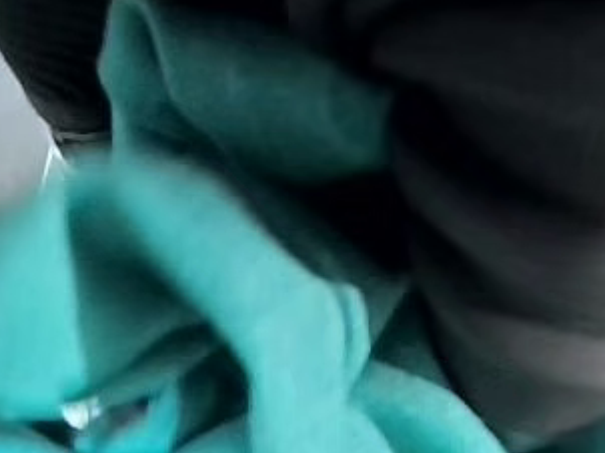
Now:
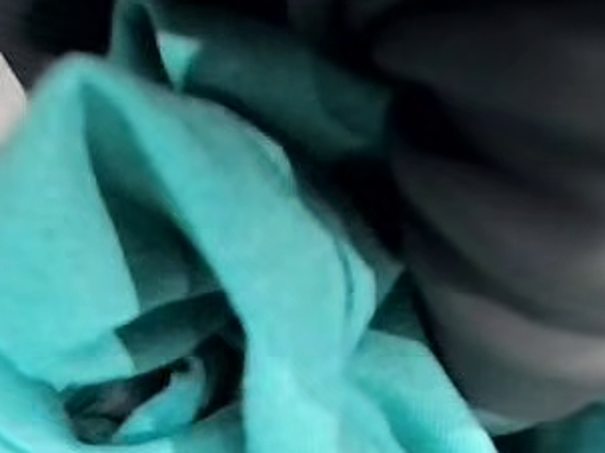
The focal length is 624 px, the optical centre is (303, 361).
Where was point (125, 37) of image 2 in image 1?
on the gripper
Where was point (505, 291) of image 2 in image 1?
on the gripper
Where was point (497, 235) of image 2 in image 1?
on the gripper
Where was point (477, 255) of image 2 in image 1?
on the gripper
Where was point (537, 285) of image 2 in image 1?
on the gripper
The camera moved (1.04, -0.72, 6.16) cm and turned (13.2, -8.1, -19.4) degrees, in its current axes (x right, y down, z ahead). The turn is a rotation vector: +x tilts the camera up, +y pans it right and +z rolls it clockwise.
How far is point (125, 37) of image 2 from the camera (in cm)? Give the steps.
Match in image 1: it moves with the camera, so can't triangulate
Estimated depth ≈ 7.0 cm
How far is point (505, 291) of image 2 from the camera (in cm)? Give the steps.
Match in image 1: it moves with the camera, so can't triangulate
Estimated depth ≈ 6.7 cm
